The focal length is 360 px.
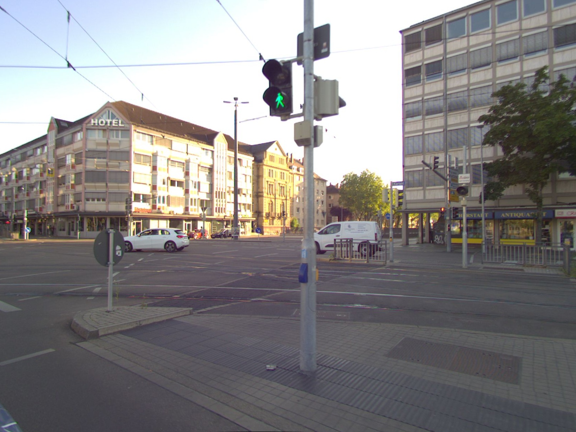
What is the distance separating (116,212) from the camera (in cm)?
5109

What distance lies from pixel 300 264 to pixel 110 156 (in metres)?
46.0

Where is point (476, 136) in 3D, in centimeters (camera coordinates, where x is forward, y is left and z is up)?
(3032, -1528, 625)

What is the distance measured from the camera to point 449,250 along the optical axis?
28.4 meters

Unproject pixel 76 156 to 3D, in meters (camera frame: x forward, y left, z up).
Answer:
(52.51, 32.10, 8.81)

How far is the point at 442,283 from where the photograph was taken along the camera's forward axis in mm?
10328

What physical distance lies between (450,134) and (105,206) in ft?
148

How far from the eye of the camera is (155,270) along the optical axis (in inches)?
488

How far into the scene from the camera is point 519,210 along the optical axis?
27.3m

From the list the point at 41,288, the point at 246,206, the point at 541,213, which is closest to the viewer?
the point at 41,288

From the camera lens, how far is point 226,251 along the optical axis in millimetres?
23204

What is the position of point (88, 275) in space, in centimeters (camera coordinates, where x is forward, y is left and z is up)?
(1065, 615, -178)

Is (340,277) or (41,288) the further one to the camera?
(340,277)

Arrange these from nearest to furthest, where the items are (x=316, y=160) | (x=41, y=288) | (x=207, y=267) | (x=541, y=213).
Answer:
1. (x=316, y=160)
2. (x=41, y=288)
3. (x=207, y=267)
4. (x=541, y=213)

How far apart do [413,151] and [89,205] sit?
144ft

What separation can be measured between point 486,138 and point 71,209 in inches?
2136

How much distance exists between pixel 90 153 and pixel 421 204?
148ft

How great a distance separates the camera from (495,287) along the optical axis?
9738mm

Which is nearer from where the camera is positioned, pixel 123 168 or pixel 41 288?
pixel 41 288

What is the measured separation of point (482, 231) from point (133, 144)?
150ft

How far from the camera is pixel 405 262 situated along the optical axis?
16053 millimetres

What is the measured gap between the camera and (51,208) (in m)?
56.8
